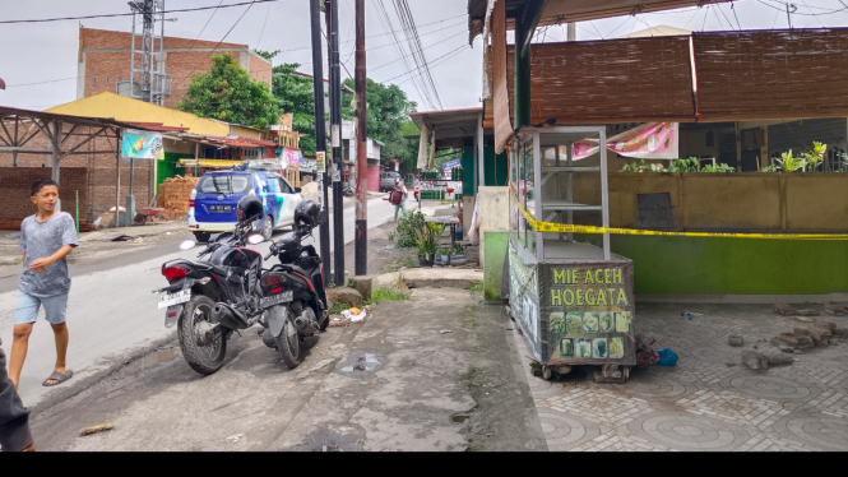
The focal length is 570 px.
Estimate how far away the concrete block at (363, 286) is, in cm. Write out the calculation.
Endpoints: (364, 275), (364, 301)
True span ≈ 35.0 cm
Span in pixels = 301 − 275 = 26 px
Distance = focal length × true span ÷ span in pixels = 570 × 35.0 ÷ 26 = 767.3 cm
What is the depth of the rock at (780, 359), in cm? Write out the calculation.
Endpoints: (767, 360), (792, 358)
True span ≈ 21.9 cm
Span in pixels = √((792 − 767)² + (360 − 358)²) = 25 px
Distance = focal length × true span ÷ span in pixels = 570 × 21.9 ÷ 25 = 499.3 cm
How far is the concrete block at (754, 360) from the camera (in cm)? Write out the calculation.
Endpoints: (741, 360), (768, 360)
True span ≈ 22.6 cm
Span in pixels = 768 − 741 = 27 px
Distance = focal length × true span ÷ span in pixels = 570 × 22.6 ÷ 27 = 477.1 cm
